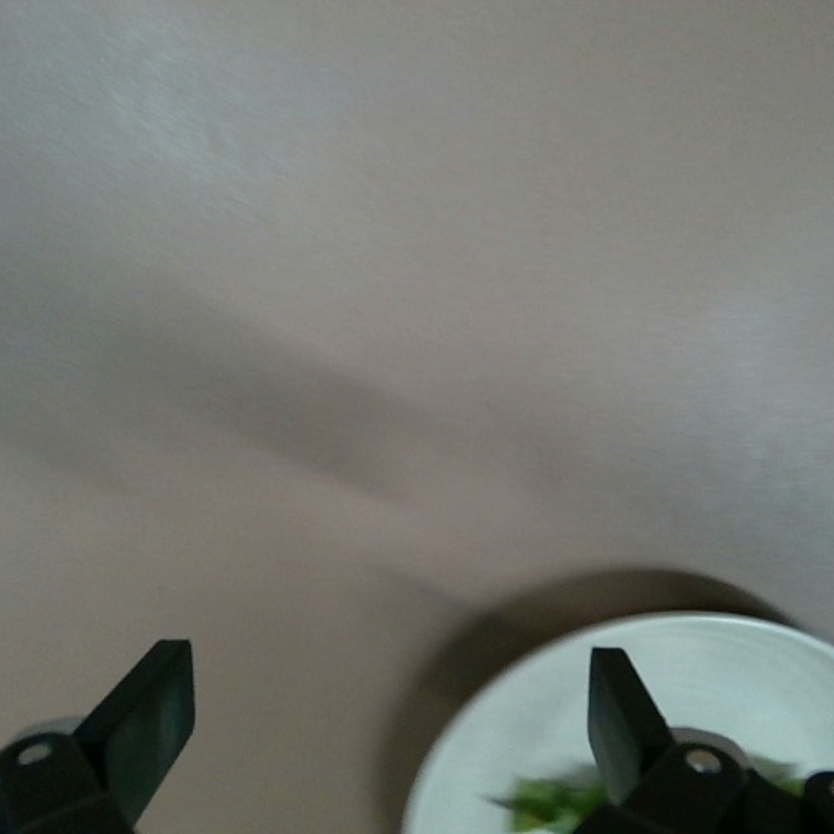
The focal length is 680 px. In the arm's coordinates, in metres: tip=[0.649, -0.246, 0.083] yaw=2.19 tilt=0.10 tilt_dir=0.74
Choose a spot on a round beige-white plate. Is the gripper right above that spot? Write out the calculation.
Round beige-white plate: pixel (754, 681)
Spot straight below the gripper: (403, 550)
Gap right in the image ≈ 0.128 m
Gap up in the image ≈ -0.050 m
Image right, in the arm's axes = (cos(yaw), sin(yaw)) = (cos(2.19), sin(2.19)) = (-0.580, 0.814)
Image up, in the arm's axes = (-sin(yaw), cos(yaw)) = (-0.814, -0.580)
Move = gap right · image right + gap up · image up = 0.128 · (-0.580, 0.814) + (-0.050) · (-0.814, -0.580) = (-0.034, 0.133) m
New position = tip + move = (0.649, -0.246) + (-0.034, 0.133) = (0.615, -0.113) m
Length of the move = √((-0.034)² + 0.133²) = 0.137 m
Lined up (within 0.02 m)? 0.137 ≥ 0.02, so no
